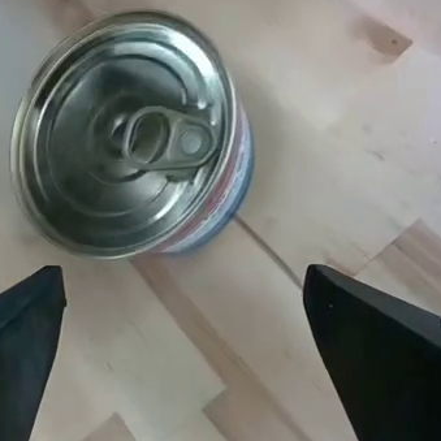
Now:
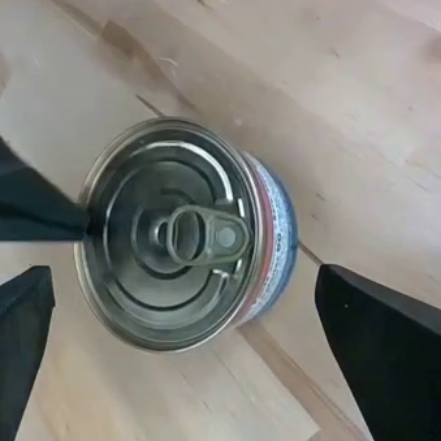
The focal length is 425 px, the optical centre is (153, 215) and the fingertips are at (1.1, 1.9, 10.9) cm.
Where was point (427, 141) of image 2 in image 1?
[345, 109]
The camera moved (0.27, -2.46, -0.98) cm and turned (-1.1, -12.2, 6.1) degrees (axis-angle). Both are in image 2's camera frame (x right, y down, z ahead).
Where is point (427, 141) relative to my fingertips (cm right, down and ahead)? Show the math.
Match in image 1: (345, 109)
Lens distortion: small
With the camera's turn undone = (345, 109) rotated by (1.1, 12.2, -6.1) degrees = (454, 58)
Disparity in y = 58 − 141 = -83 px
Pixels from centre = 58 − 215 = -157 px
Depth = (focal length × move down − pixels from centre × move ahead) / disparity = (425 × (-2.46) − (-157) × (-0.98)) / (-83) = (-1045.5 − 153.86) / (-83) = -1199.36 / (-83) = 14.5 cm
Right of the camera ≈ 9.5 cm
Down from the camera ≈ -2.6 cm
Offset = (right, down, depth) − fingertips = (9.5, -2.6, 14.5) − (1.1, 1.9, 10.9) = (8.4, -4.5, 3.6) cm
Would closing now pinch that exact spot? no
